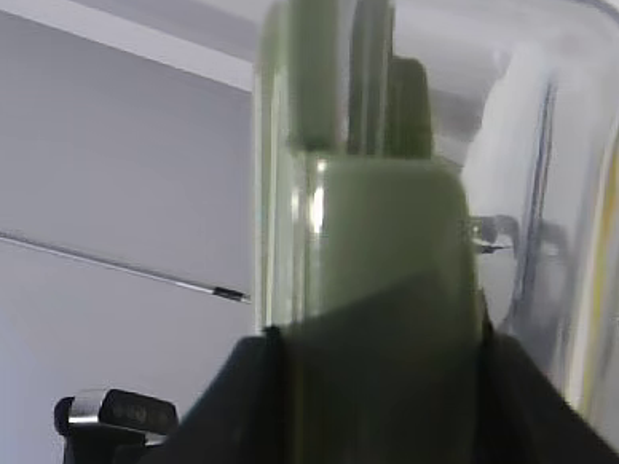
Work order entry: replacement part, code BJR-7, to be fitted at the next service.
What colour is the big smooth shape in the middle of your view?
It is a muted green.
nearer the camera? pixel (423, 306) or pixel (190, 241)
Pixel (423, 306)
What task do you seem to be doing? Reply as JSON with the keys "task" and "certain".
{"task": "reaching toward or handling something at a clear container", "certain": false}
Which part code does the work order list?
BJR-7
Give me the direct distance from pixel (190, 241) to the spot located at (412, 276).
1.178 metres
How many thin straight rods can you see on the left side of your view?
There is one thin rod.
How far is the spot located at (412, 276) from where the picture was taken?
0.097 metres
